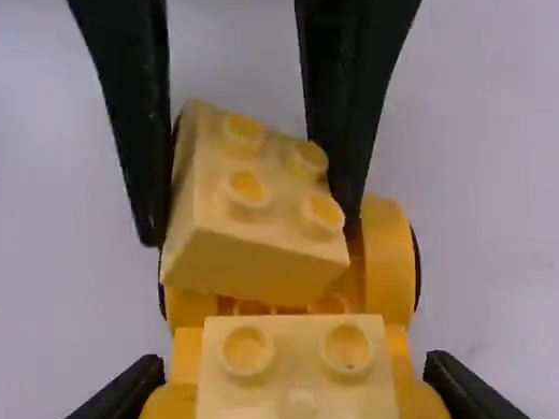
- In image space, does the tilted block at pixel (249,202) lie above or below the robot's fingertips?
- Above
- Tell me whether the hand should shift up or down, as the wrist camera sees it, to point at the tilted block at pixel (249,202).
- Up
